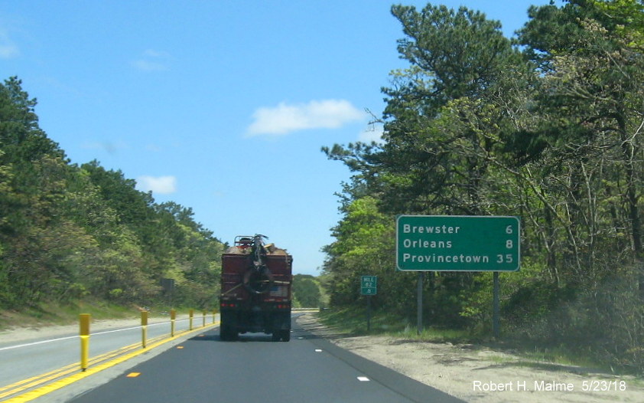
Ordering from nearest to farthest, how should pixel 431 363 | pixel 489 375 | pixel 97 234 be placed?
pixel 489 375, pixel 431 363, pixel 97 234

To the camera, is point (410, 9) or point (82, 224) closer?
point (410, 9)

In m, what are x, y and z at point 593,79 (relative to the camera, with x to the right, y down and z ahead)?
(7.95, -3.58, 21.22)

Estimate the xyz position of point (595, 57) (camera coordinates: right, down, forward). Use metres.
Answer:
(7.84, -4.11, 20.73)

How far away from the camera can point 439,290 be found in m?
36.3

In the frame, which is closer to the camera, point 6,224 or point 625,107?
point 625,107

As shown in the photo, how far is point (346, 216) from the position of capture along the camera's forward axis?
6538cm

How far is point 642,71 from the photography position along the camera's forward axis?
62.7ft

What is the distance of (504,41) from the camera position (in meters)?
31.6

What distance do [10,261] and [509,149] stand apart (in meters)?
34.3

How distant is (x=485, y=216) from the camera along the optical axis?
1029 inches

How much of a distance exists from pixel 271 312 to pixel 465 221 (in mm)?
7964

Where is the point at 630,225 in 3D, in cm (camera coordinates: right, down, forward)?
(961, 75, 2253)

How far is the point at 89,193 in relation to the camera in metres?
75.4

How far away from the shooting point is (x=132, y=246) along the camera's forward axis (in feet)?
260

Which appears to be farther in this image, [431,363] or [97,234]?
[97,234]

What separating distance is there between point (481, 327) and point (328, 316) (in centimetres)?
4020

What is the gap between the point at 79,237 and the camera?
50.0 meters

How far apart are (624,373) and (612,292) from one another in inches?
140

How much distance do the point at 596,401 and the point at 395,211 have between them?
25535 mm

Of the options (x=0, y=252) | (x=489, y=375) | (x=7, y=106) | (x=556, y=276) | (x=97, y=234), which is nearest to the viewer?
(x=489, y=375)

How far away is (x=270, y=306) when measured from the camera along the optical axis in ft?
89.4

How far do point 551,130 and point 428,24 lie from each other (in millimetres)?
14461
